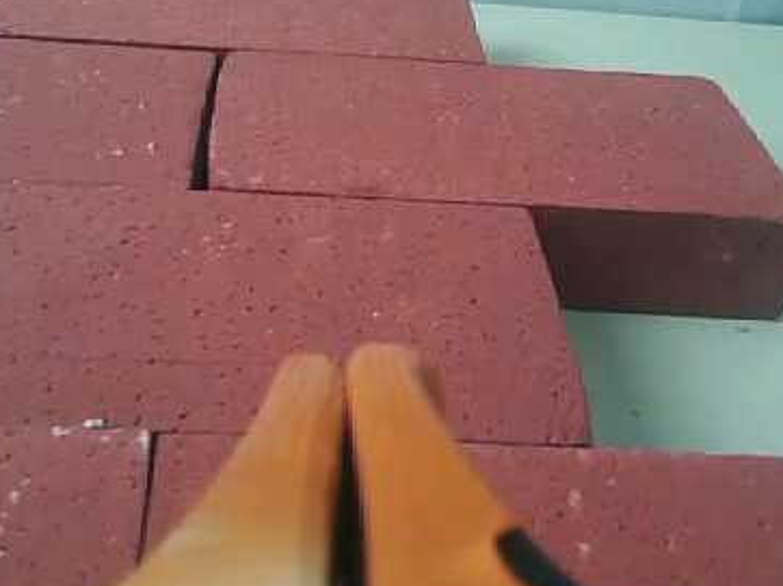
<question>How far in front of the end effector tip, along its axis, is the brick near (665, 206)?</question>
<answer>10.5in</answer>
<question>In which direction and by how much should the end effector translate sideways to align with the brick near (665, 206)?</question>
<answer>right by 4.7in</answer>
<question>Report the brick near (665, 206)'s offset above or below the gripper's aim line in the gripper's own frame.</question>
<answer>down by 3.5in</answer>
